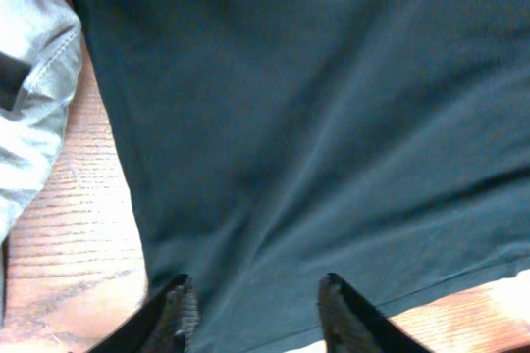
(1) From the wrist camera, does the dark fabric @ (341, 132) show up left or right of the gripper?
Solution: right
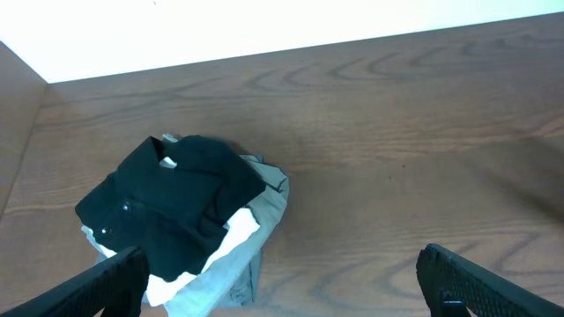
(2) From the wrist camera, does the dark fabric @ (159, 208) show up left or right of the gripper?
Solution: left
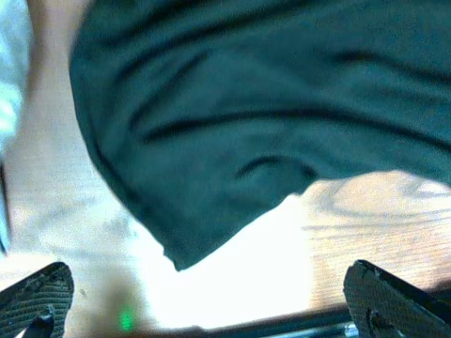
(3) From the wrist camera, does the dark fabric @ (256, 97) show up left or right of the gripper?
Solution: right
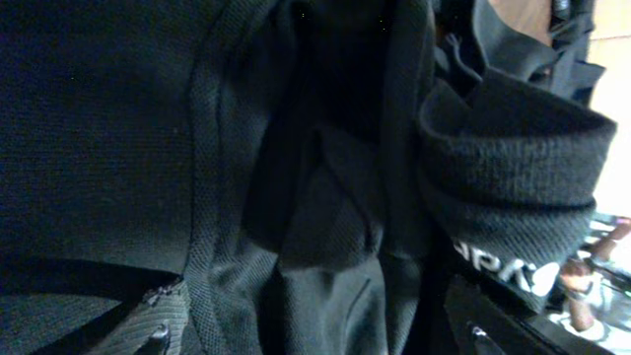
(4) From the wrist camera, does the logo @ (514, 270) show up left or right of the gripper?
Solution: right
